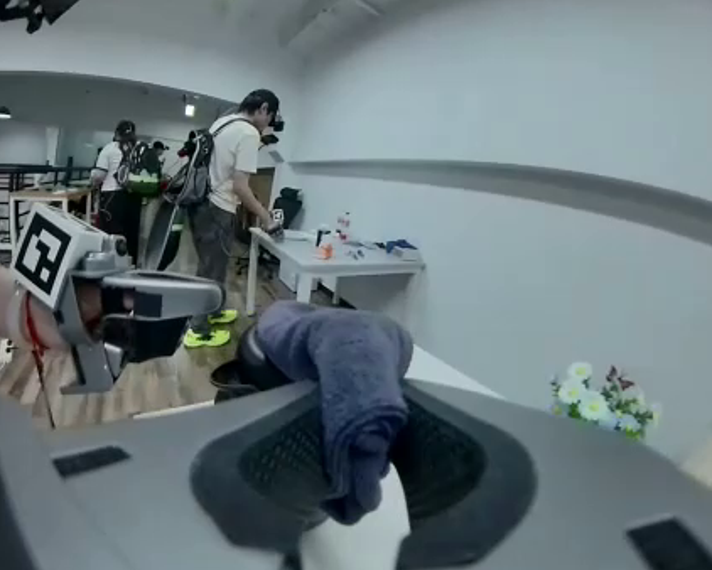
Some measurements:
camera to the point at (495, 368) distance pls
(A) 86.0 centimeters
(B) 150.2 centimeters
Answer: (B) 150.2 centimeters
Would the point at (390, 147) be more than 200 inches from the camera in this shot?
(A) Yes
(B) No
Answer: (B) No
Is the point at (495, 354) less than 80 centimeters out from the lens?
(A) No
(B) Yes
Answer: (A) No
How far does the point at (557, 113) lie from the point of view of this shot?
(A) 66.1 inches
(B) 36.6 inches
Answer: (B) 36.6 inches
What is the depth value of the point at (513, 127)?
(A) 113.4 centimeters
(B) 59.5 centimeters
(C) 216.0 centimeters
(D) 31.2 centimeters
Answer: (A) 113.4 centimeters
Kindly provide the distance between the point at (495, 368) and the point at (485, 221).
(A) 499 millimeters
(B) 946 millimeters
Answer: (B) 946 millimeters
